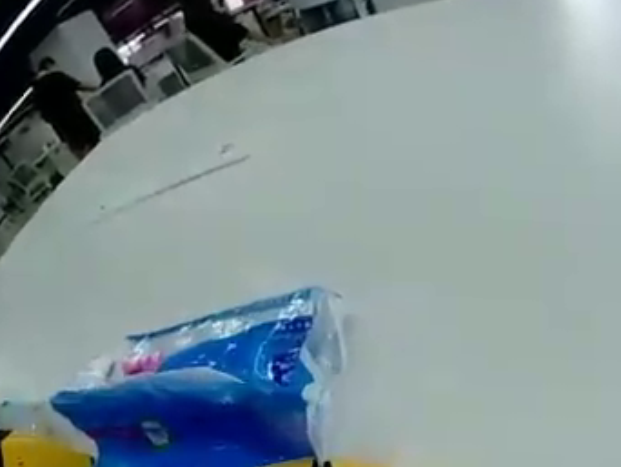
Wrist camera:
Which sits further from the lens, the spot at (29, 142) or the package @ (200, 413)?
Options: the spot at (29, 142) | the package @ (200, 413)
the spot at (29, 142)
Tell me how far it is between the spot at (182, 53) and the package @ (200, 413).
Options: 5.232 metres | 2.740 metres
2.740 metres
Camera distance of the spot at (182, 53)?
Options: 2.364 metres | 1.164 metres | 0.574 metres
2.364 metres
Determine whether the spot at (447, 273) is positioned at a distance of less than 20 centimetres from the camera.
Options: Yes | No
Yes
